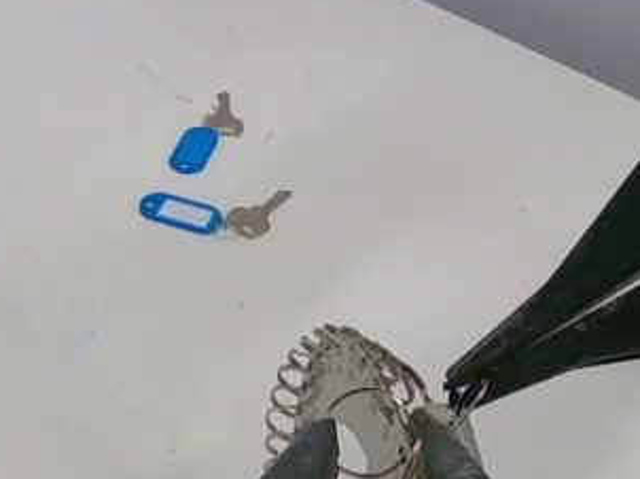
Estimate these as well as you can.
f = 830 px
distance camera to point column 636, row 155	626 mm
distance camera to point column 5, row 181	490 mm
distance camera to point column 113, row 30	640 mm
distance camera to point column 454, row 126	616 mm
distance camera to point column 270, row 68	635 mm
